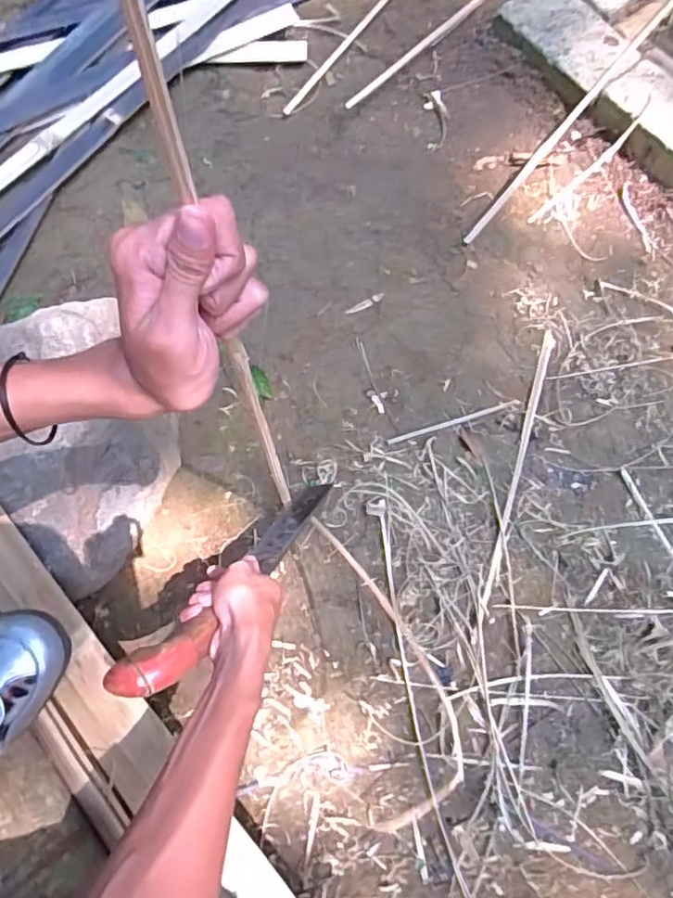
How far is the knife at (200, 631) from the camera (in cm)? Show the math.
Opposite edges: (108, 692), (331, 485)
Physical size across the line of sight ~ 29.3 cm
Size in pixels = sqrt((331 - 108)**2 + (692 - 485)**2) = 304 px
Focal length ~ 610 px
Distance = focal length * physical size / size in pixels = 610 * 29.3 / 304 = 58.8 cm
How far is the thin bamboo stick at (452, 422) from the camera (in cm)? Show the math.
Opposite edges: (386, 444), (520, 402)
Physical size across the line of sight ~ 19.2 cm
Size in pixels = sqrt((520 - 386)**2 + (444 - 402)**2) = 140 px
Distance = focal length * physical size / size in pixels = 610 * 19.2 / 140 = 83.7 cm
